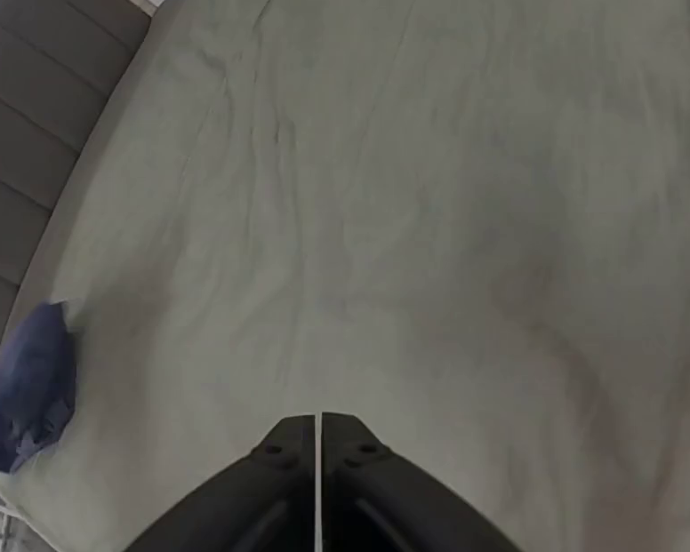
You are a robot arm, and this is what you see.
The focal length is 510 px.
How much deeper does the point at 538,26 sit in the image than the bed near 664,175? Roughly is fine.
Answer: I'd say 82 mm.
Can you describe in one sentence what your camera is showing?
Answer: A wide, wrinkled, grey-green sheet, apparently on a bed, fills most of the view, with a blue cloth-like item at the left edge, a dark grey panelled surface in the upper left and black gripper fingers at the bottom.
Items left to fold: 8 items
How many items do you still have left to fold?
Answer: I have 8 items left to fold.
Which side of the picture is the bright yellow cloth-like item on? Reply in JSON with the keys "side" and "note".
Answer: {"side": "left", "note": "The cloth-like item is blue, not bright yellow."}
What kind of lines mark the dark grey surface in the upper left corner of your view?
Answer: It is marked with straight, roughly parallel seam lines that divide it into panels.
